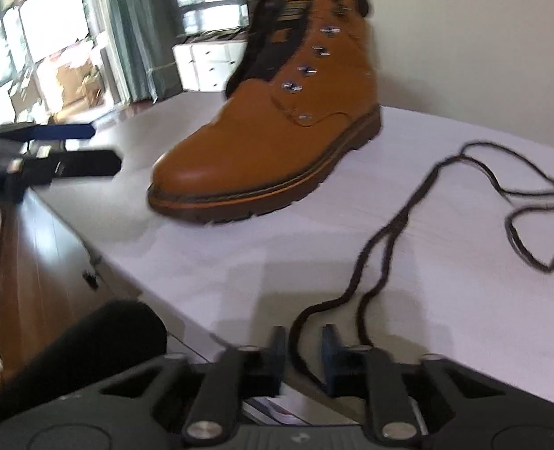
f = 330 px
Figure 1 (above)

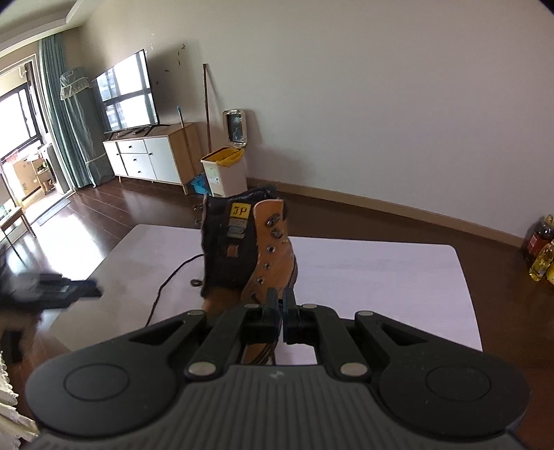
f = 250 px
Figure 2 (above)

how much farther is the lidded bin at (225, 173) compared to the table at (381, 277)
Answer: The lidded bin at (225, 173) is farther by 1321 mm.
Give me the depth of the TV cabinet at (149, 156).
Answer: I'd estimate 2025 mm.
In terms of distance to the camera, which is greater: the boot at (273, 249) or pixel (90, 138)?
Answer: Pixel (90, 138) sits farther back.
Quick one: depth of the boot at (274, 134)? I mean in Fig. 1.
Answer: About 251 mm.
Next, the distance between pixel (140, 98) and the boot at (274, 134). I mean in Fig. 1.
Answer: The distance is about 3820 mm.
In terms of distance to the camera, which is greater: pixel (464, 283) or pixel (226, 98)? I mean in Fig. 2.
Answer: Farther: pixel (226, 98)
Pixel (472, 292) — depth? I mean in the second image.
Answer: The camera is 989 mm from pixel (472, 292).
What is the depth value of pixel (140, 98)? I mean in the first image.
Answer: Pixel (140, 98) sits about 3422 mm away.
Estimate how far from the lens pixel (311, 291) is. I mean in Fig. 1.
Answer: 187 mm or so.
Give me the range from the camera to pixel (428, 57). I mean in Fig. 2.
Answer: The depth is 909 mm.
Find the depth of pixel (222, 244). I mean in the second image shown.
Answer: It's about 318 mm away.
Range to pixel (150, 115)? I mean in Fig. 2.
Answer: About 1990 mm from the camera.
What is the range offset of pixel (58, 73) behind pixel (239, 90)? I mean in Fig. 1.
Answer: Looks like 3586 mm.
